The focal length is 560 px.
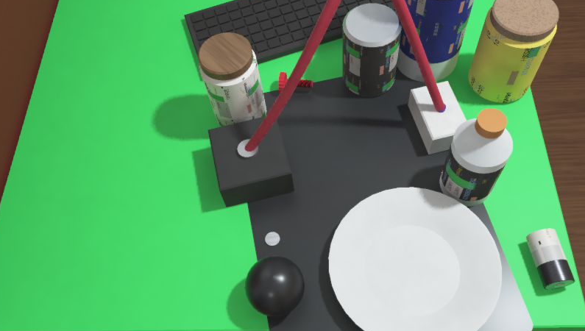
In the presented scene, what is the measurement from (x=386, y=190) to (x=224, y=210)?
206mm

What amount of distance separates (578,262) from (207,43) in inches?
49.59

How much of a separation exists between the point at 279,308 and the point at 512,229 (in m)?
0.297

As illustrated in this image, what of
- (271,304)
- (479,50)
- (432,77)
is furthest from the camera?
(479,50)

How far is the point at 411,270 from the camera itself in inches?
25.46

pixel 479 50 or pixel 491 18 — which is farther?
pixel 479 50

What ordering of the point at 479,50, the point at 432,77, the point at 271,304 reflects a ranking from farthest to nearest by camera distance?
the point at 479,50 → the point at 432,77 → the point at 271,304

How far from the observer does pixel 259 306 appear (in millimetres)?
596

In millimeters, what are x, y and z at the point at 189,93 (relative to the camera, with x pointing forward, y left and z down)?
(806, 150, -105)

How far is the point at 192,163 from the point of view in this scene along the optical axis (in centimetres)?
74.7

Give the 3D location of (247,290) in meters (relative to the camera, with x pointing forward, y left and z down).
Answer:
(0.604, 0.049, 0.137)

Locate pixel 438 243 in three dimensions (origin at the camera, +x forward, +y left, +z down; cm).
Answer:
(66.0, -17.4, 9.3)

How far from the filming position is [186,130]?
774mm

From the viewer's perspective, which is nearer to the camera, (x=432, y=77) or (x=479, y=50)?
(x=432, y=77)

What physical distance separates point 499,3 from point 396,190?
0.255 metres

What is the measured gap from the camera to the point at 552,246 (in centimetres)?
61.8

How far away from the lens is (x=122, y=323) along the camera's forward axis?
2.122 ft

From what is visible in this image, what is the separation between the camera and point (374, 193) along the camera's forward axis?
703 millimetres

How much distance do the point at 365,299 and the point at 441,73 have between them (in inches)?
13.25

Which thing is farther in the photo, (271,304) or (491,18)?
(491,18)

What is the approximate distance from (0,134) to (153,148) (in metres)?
0.206

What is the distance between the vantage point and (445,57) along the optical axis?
741 mm

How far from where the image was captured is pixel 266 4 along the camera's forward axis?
858mm
